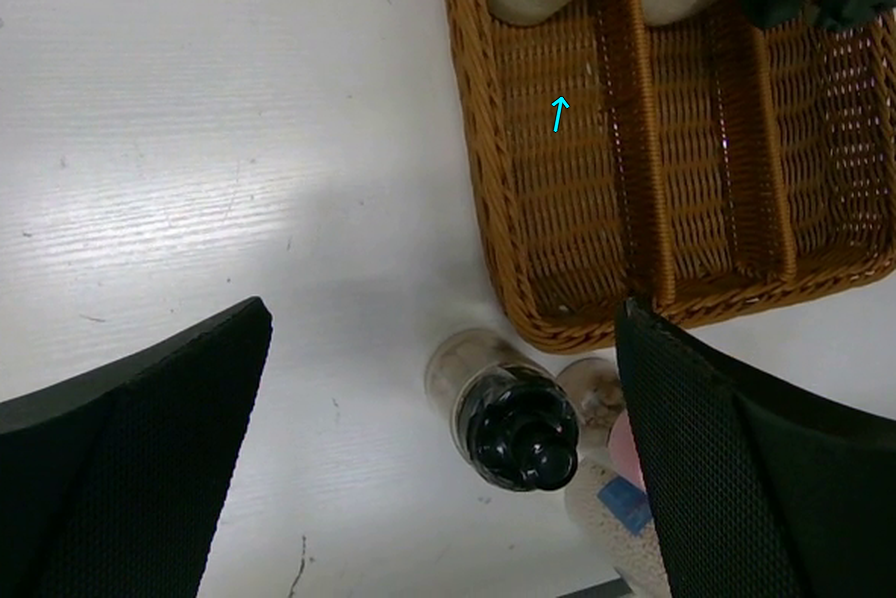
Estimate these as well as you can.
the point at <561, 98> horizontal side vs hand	right
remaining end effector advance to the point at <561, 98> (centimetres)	24
